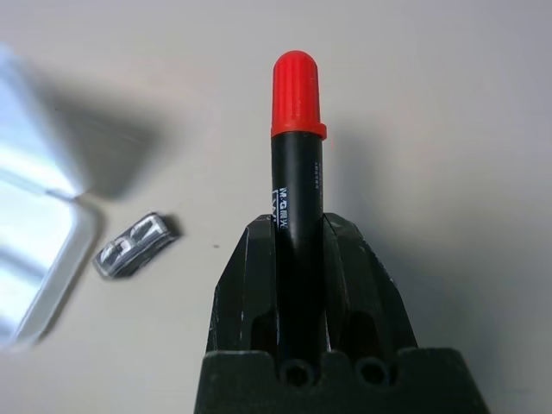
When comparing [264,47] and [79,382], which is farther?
[264,47]

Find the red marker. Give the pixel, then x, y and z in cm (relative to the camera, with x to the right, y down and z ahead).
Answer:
[297, 130], at (0.9, -2.6, 11.7)

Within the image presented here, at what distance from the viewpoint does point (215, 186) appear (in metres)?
0.188

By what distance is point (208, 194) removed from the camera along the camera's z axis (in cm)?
18.7

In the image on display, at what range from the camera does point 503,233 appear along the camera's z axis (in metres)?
0.157

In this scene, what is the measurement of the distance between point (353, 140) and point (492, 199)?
0.074 m

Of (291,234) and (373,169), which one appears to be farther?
(373,169)

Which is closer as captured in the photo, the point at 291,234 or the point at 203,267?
the point at 291,234

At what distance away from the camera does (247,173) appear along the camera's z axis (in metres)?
0.187

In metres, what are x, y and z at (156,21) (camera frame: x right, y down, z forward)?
(-0.080, -0.130, 0.237)

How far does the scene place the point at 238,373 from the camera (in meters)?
0.060

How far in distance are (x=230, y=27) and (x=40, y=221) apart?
0.554ft

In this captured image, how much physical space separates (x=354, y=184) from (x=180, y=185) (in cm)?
9.5

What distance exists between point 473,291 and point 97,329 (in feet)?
0.603

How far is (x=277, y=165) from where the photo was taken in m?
0.119

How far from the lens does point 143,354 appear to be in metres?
0.166

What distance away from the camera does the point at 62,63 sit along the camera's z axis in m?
0.239

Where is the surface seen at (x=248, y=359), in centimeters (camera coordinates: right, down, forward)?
(-0.4, 2.8, 6.3)
